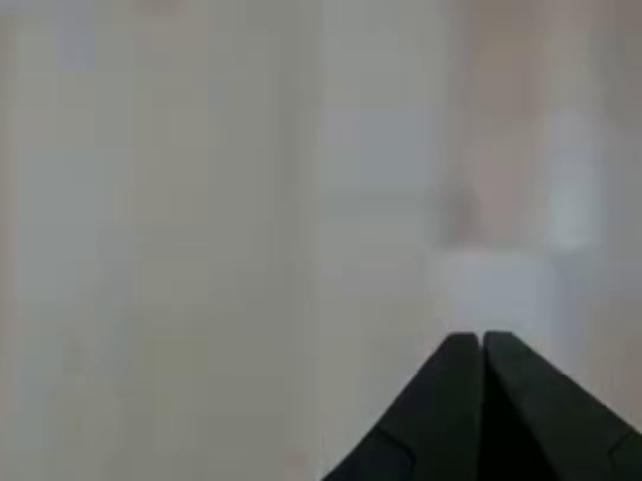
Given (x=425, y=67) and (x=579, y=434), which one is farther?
(x=425, y=67)

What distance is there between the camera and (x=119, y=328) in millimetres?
255

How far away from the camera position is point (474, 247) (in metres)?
0.247

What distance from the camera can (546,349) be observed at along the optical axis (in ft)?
0.787

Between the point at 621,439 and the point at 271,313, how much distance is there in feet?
0.612

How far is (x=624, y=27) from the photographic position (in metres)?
0.252

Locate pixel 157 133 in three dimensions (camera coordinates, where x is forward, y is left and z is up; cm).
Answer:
(26.3, 5.4, 3.6)

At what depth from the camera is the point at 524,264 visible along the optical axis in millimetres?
244

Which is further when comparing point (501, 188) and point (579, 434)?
point (501, 188)

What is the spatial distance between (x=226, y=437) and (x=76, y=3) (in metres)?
0.157

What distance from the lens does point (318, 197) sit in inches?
10.01

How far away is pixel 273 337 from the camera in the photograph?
0.249 metres

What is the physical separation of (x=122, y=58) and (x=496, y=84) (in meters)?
0.128

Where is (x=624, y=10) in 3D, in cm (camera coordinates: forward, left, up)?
(25.3, -10.5, 8.0)

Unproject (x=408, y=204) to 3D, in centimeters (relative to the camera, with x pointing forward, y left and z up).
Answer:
(25.1, -3.0, 1.2)

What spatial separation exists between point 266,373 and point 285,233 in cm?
4.6

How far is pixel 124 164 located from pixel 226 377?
3.11 inches

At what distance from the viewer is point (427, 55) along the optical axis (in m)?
0.258

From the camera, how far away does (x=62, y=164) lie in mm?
265

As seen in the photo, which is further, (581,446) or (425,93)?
(425,93)

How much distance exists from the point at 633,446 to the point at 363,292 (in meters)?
0.181
